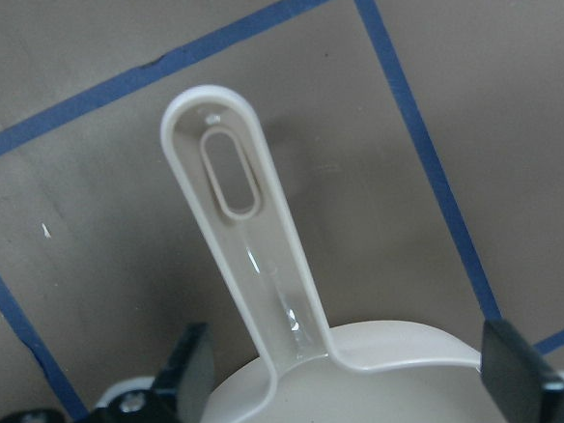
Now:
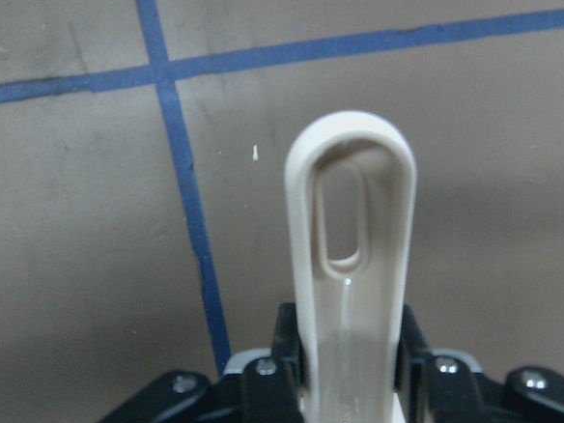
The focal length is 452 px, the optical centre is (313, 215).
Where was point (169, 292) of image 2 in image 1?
[14, 389]
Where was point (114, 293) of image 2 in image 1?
out of view
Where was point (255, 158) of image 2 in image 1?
[47, 236]
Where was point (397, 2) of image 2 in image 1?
[129, 40]
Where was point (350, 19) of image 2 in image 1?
[88, 71]
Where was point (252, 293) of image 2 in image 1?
[96, 364]
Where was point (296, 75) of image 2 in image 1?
[56, 143]
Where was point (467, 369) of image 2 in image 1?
on the gripper
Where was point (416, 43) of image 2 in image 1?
[164, 74]
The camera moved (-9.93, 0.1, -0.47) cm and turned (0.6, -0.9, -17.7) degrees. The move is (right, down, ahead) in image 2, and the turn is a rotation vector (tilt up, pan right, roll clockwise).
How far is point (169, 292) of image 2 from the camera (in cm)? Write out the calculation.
Same point in image 1: (14, 389)
Lens distortion: small
Corrected for the turn = (14, 389) rotated by (-0.6, 0.9, 17.7) degrees = (-16, 295)
Disparity in x = -16 - 169 = -185 px
Pixels from centre = -16 - 313 = -329 px
Depth = (focal length * move right - pixels from centre * move ahead) / disparity = (452 * (-9.93) - (-329) * (-0.47)) / (-185) = (-4488.36 - 154.63) / (-185) = -4642.99 / (-185) = 25.1 cm
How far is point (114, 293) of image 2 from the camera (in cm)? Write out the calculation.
Same point in image 1: out of view, so can't triangulate
Estimated depth ~ 24.8 cm
